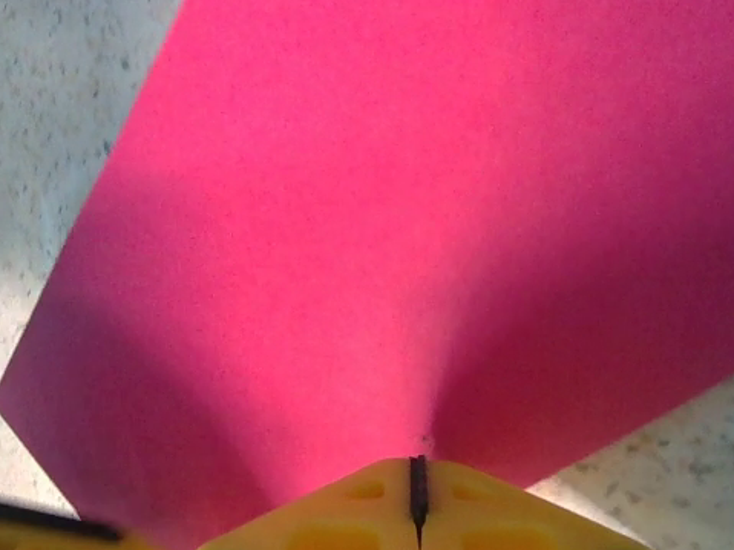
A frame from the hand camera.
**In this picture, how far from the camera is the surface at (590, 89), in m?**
0.081 m

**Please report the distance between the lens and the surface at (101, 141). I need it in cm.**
18.1 cm

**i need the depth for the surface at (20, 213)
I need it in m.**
0.233 m

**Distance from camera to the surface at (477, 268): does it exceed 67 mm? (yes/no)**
yes

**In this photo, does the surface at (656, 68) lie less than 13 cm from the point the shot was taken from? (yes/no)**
yes

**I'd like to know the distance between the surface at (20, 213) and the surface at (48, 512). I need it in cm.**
14.3 cm

